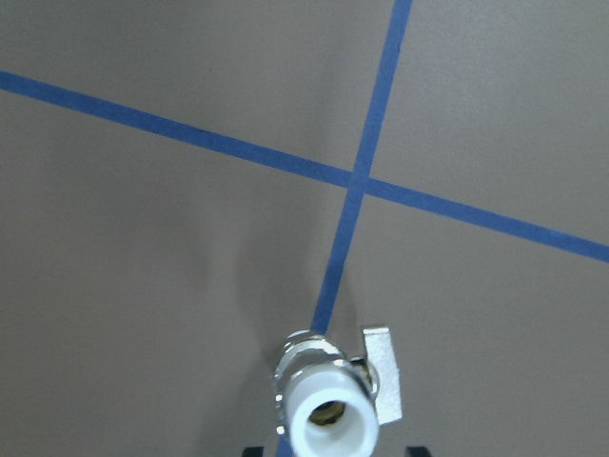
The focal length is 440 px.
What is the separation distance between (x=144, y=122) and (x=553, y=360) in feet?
0.934

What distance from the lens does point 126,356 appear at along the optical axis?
25.3 cm

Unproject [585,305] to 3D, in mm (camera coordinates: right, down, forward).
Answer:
(175, 47, 275)

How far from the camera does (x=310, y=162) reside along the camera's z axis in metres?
0.260

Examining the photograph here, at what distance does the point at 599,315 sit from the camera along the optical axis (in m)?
0.275

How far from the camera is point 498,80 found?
10.54 inches

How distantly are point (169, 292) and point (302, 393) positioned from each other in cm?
11.4

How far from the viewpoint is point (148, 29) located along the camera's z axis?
251 mm

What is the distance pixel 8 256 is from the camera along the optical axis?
0.247 metres

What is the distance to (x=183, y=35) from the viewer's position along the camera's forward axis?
0.253m

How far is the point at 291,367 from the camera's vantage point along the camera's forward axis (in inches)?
8.11

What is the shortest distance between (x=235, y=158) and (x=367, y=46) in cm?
10.3

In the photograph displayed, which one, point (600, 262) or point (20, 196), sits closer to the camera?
point (20, 196)

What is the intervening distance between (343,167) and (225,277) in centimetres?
9.5

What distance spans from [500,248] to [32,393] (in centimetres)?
28.6

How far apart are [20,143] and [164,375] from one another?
0.154 metres

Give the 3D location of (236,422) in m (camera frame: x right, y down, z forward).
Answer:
(-0.040, 0.112, 0.259)

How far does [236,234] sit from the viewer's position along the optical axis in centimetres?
25.7

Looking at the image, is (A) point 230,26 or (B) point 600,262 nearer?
(A) point 230,26

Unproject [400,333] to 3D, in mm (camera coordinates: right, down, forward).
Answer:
(57, 62, 266)
